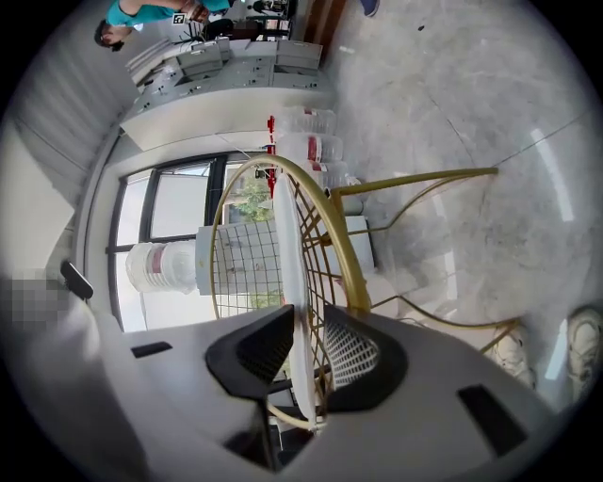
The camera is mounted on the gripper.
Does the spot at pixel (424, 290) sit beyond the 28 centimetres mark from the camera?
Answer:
Yes
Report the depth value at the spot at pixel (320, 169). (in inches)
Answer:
Approximately 31.4 inches
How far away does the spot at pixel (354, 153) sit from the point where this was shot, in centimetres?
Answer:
Approximately 75.8 centimetres
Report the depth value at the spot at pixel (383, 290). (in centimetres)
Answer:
Approximately 60.4 centimetres
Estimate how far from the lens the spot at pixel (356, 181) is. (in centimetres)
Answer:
Approximately 71.3 centimetres
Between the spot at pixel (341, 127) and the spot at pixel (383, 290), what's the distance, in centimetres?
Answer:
Approximately 107.5 centimetres
